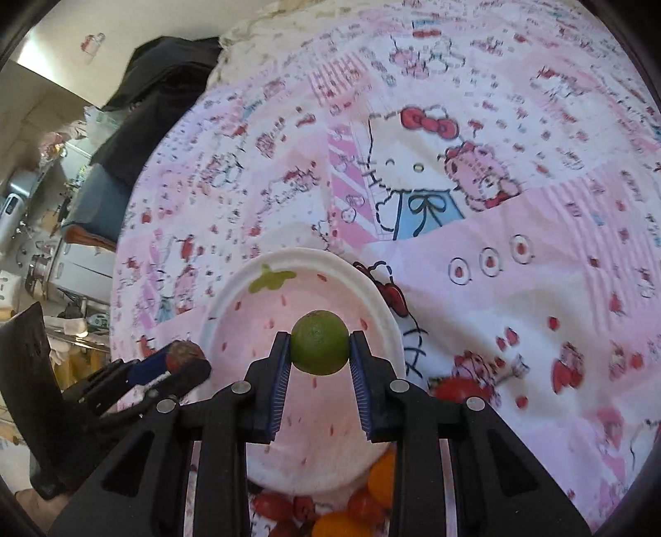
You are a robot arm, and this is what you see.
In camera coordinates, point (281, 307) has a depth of 9 inches.
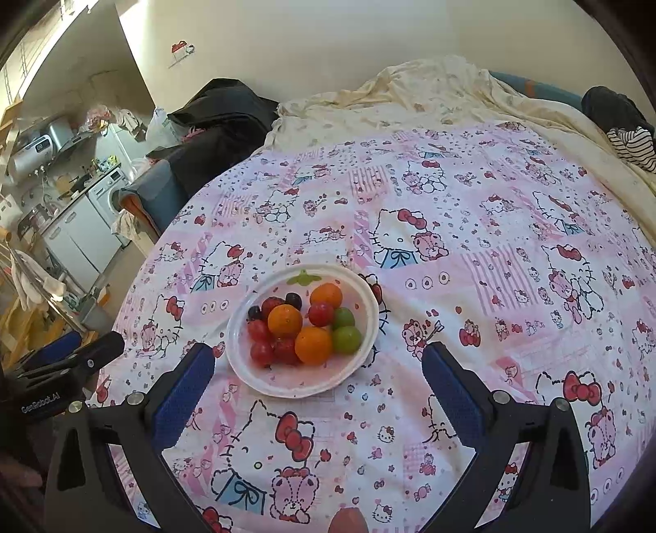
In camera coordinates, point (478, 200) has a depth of 14 inches.
